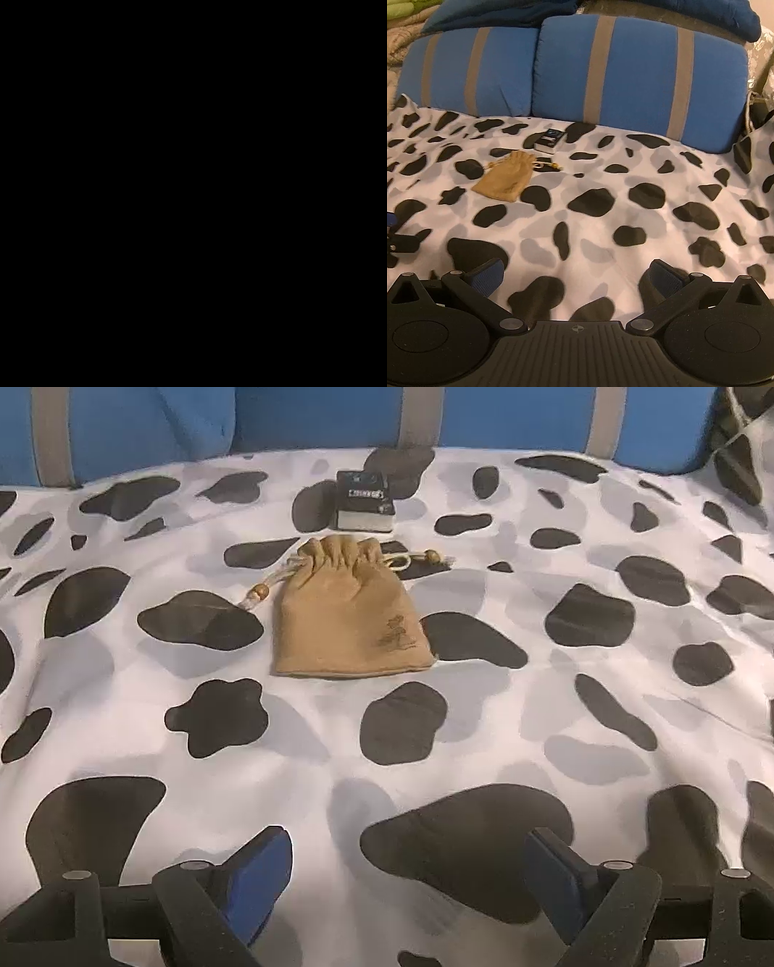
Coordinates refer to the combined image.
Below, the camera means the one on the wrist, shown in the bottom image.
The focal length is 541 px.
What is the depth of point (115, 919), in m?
0.07
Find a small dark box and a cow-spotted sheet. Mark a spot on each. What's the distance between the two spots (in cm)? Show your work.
Small dark box: at (366, 502), depth: about 43.3 cm
Cow-spotted sheet: at (487, 740), depth: about 30.1 cm
Offset across the image: about 21.0 cm
Depth offset = 43.3 - 30.1 = 13.2 cm
Total distance = sqrt(offset across the image^2 + depth offset^2) = sqrt(21.0^2 + 13.2^2) = 24.8 cm
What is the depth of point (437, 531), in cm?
45.5
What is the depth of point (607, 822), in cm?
27.0
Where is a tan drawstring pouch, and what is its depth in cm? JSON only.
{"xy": [350, 613], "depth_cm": 35.7}
